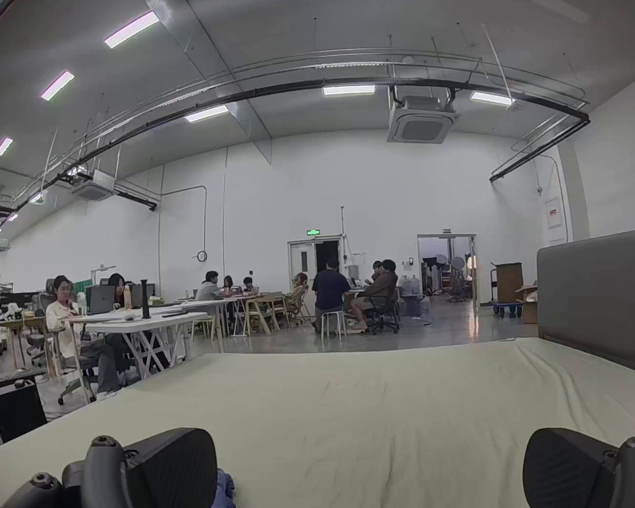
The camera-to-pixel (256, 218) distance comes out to 7.71 meters.
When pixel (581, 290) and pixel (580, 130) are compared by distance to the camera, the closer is pixel (581, 290).
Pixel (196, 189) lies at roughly 8.11 meters from the camera.
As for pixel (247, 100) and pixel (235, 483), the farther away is pixel (247, 100).
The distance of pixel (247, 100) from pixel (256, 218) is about 3.21 meters.
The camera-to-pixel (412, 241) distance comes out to 7.07 meters.
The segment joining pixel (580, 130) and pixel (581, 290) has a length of 8.28 meters.
